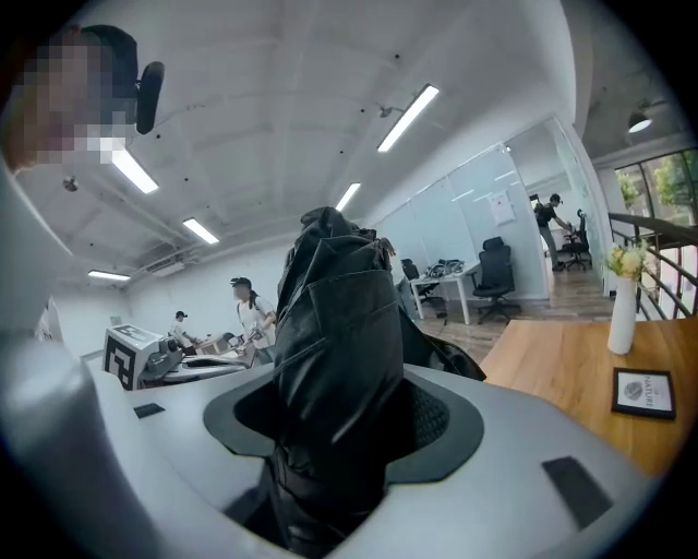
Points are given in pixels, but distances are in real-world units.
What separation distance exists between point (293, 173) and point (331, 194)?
161.4cm

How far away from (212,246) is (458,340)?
5.354 meters

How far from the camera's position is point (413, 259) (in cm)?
397.2

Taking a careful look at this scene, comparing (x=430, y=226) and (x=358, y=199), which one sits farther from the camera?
(x=358, y=199)

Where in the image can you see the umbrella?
(333, 326)

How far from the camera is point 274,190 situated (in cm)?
331.7

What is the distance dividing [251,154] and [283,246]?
2.490m

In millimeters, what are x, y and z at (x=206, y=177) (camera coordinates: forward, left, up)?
(2046, 2429, 1762)

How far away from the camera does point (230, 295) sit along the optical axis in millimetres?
3664

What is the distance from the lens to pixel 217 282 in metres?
3.558

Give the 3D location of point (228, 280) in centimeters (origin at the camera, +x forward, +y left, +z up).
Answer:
(367.9, 304.6, 0.7)

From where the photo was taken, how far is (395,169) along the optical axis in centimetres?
351.0

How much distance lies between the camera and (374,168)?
150.91 inches

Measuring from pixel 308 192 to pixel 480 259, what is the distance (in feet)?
13.421

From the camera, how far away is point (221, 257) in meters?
3.646

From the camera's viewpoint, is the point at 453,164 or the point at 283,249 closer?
the point at 453,164

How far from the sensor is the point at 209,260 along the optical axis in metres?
3.486

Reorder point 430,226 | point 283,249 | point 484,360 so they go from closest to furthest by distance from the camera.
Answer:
1. point 484,360
2. point 430,226
3. point 283,249
